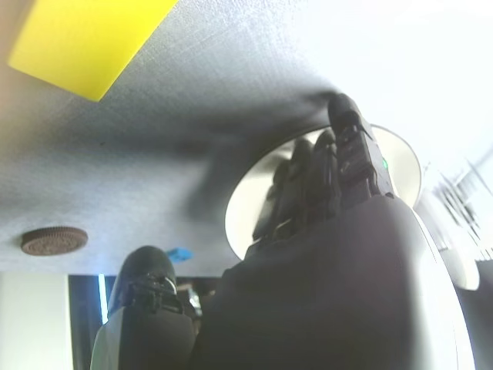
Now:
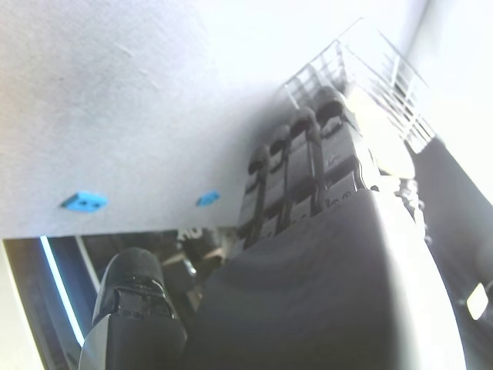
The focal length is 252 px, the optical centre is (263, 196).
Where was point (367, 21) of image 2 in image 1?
[471, 160]
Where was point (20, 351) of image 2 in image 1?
out of view
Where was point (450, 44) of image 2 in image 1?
out of view
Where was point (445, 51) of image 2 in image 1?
out of view
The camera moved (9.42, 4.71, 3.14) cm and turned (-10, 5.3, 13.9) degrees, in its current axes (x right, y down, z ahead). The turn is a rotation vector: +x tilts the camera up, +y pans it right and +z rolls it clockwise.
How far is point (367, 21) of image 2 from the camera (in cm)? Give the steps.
In image 1: (471, 160)
Lens distortion: small
With the camera's turn undone = (471, 160) rotated by (10, -5.3, -13.9) degrees = (426, 71)
Shift in x = 426 - 367 = 59 px
Pixels from centre = 426 - 263 = 163 px
Depth = (focal length * move right - pixels from centre * move ahead) / shift = (252 * 9.42 - 163 * 3.14) / 59 = (2373.84 - 511.82) / 59 = 1862.02 / 59 = 31.6 cm
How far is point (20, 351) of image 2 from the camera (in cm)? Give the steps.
In image 1: out of view, so can't triangulate
Depth ≈ 40.5 cm
